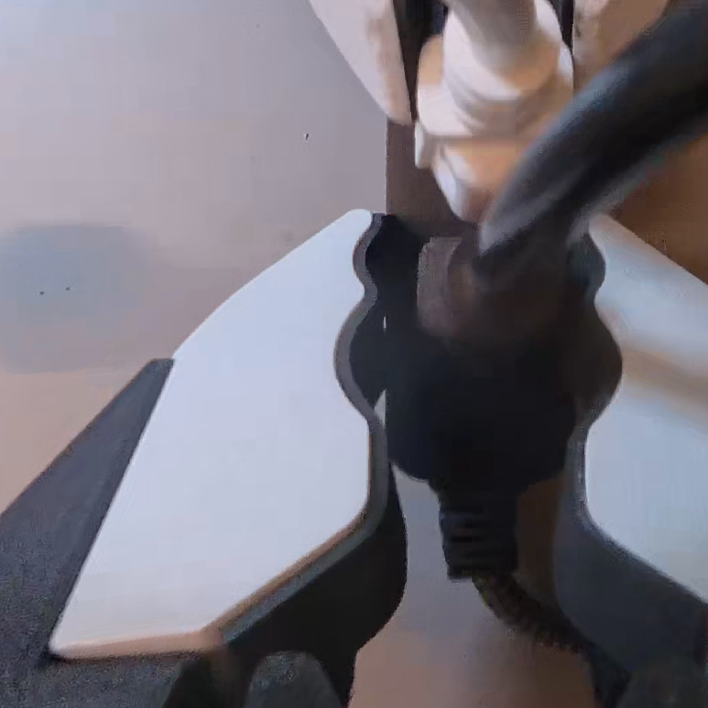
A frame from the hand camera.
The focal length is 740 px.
> how far the black plug @ column 480, row 402 from the spot at pixel column 419, row 10
A) 0.062 meters
B) 0.029 meters
A
> how far the white plug @ column 484, row 107 from the spot at pixel column 362, row 670
A) 0.093 meters
B) 0.137 meters
B
> how far the spot at pixel column 298, row 706 from the spot at pixel column 134, row 275
A) 0.128 meters
B) 0.017 meters
C) 0.065 meters
D) 0.033 meters
A
> how far the spot at pixel column 251, row 318 from the spot at pixel column 358, row 484
A) 0.024 meters
B) 0.035 meters
C) 0.076 meters
D) 0.051 meters
B
> Say whether the black plug @ column 480, row 402 sits closer to the lens than the white plug @ column 484, row 107 does.
A) No
B) Yes
A
> Does the spot at pixel column 134, row 275 lie farther from the camera than the spot at pixel column 419, row 10?
A) Yes
B) No
A
> Is the spot at pixel column 298, row 706 further away from the camera than the spot at pixel column 393, row 207?
A) No
B) Yes
A
